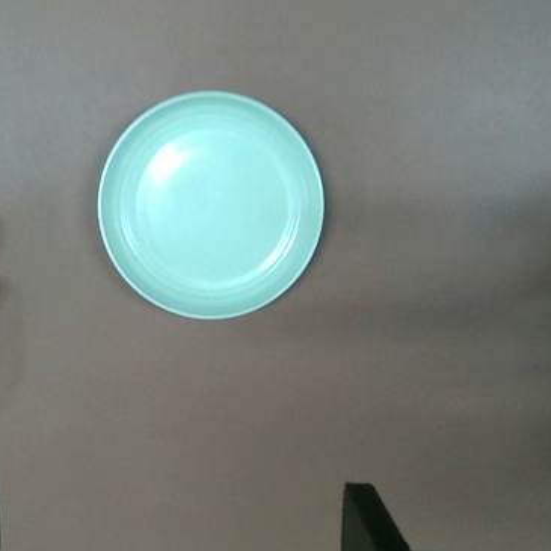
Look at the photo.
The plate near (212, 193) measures 198 millimetres across.
